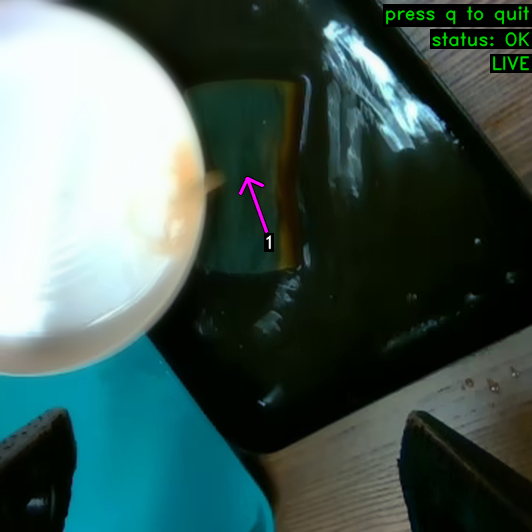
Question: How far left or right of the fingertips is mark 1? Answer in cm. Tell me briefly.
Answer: For mark 1: 0.5 cm to the right.

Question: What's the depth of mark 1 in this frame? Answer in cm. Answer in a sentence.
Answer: Its depth is about 23.3 cm.

